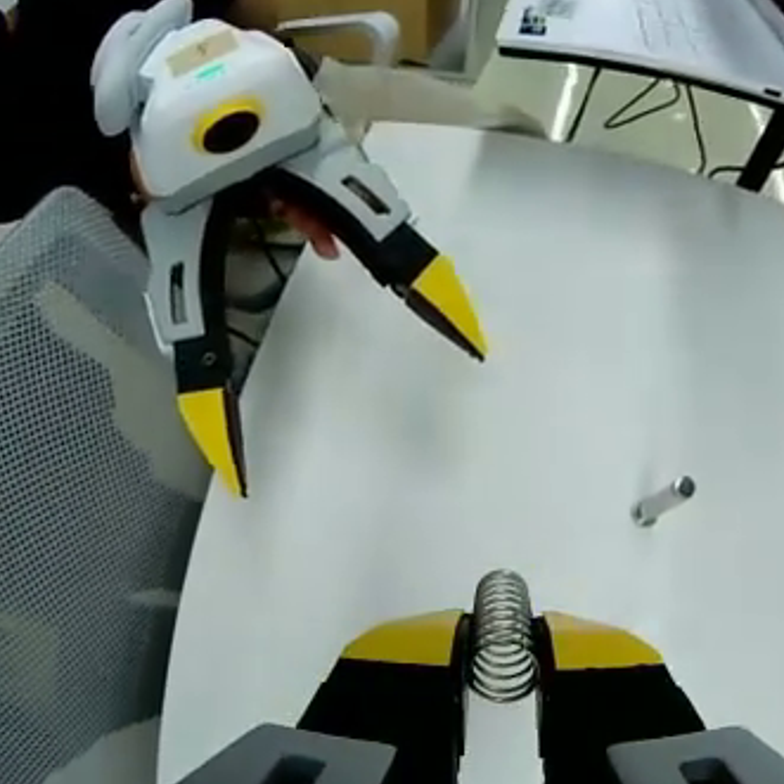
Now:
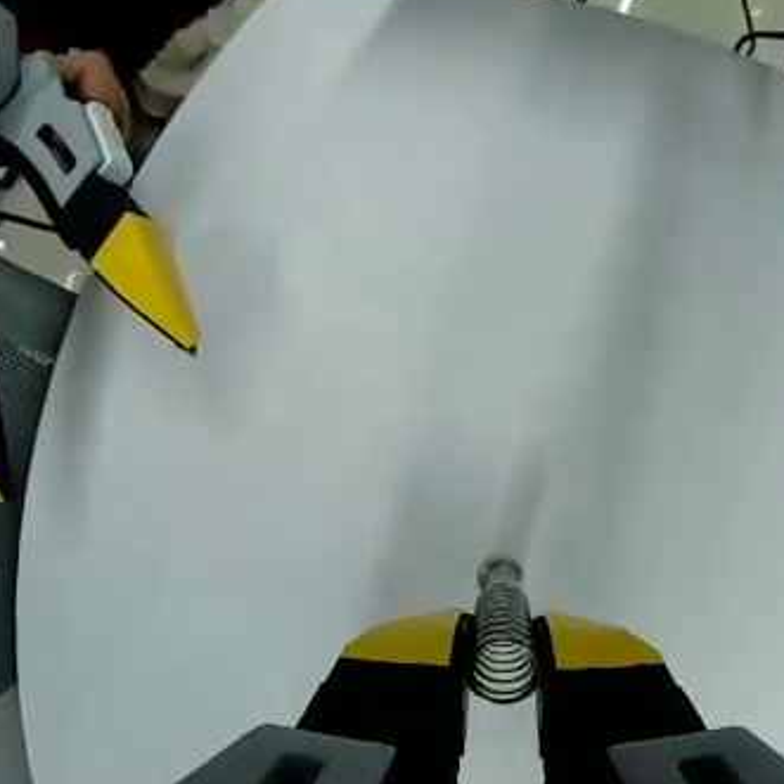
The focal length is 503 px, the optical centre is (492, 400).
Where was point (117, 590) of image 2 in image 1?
[321, 584]
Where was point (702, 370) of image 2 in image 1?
[727, 381]
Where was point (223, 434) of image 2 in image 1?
[428, 444]
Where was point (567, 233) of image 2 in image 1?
[634, 308]
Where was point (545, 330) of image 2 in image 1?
[635, 365]
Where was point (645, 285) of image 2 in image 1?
[685, 335]
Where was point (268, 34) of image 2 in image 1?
[382, 162]
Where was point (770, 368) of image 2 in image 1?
[765, 376]
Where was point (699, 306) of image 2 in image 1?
[717, 345]
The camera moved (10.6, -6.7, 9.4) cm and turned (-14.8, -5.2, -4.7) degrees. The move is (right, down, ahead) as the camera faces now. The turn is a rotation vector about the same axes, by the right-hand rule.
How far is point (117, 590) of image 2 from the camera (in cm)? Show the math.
Same point in image 1: (321, 584)
Lens distortion: too large to triangulate
Depth ≈ 18.0 cm
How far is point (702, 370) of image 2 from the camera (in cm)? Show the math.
Same point in image 1: (727, 381)
Lens distortion: too large to triangulate
Depth ≈ 20.3 cm
